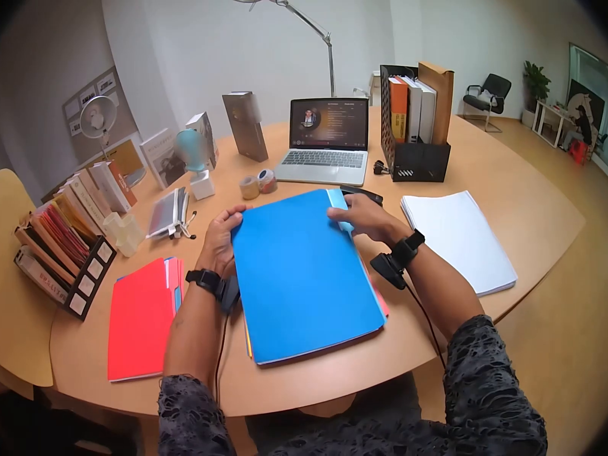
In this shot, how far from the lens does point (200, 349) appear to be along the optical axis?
0.302 m

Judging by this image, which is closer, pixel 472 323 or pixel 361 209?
pixel 472 323

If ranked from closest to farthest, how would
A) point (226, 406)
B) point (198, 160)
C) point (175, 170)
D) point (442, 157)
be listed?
1. point (226, 406)
2. point (442, 157)
3. point (198, 160)
4. point (175, 170)

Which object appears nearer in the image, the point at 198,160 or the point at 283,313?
the point at 283,313

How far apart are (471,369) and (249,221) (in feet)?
1.482

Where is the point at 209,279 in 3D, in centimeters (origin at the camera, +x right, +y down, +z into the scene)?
(-16.8, 9.2, 38.7)

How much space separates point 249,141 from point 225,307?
627mm

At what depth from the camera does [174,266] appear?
51.4 cm

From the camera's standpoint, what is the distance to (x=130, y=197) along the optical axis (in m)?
0.781

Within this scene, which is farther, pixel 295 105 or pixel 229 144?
pixel 229 144

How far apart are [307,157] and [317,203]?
1.288 ft

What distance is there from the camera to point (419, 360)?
31.3cm

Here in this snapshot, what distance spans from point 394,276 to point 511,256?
81.5 centimetres

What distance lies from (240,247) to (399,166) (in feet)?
1.620

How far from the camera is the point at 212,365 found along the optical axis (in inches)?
12.43

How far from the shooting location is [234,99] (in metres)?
0.678

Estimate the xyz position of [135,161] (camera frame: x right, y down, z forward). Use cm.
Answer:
(-188.0, -75.5, 203.7)

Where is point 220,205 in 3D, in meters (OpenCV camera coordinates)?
(-0.255, -0.071, 0.684)

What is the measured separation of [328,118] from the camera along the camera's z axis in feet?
2.642

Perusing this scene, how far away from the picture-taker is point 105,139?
0.579 meters

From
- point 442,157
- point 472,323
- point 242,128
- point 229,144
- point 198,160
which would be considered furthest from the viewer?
point 229,144

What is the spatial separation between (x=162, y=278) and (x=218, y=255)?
0.213 meters

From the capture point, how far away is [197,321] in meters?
0.325
